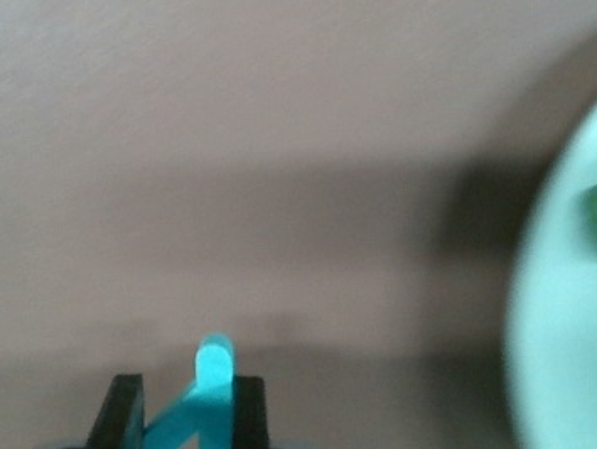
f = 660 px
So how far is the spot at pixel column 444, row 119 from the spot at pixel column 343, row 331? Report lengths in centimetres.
about 6.9 centimetres
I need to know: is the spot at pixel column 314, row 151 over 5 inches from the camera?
yes
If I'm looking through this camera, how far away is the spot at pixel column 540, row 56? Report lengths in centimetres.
about 19.0 centimetres
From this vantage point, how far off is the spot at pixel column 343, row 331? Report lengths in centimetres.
about 19.9 centimetres
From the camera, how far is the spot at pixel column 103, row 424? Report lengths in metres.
about 0.135 metres
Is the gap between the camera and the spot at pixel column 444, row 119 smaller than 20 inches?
yes
